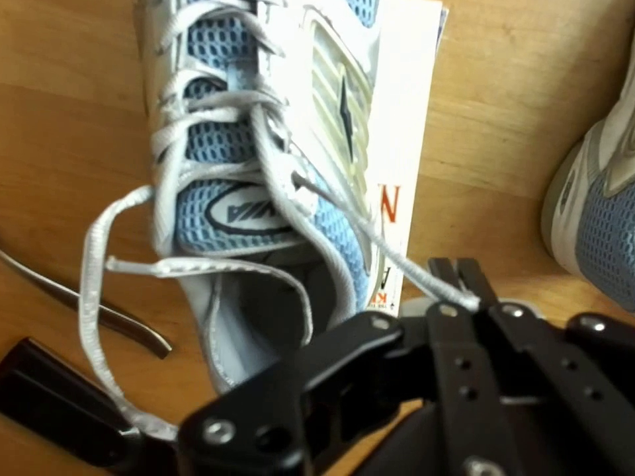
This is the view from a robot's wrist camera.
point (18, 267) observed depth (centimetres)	34.2
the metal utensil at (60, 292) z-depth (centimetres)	35.3
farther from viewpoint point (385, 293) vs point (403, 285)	point (403, 285)
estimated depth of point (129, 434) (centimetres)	37.2
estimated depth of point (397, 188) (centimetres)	26.1
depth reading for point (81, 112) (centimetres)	30.8
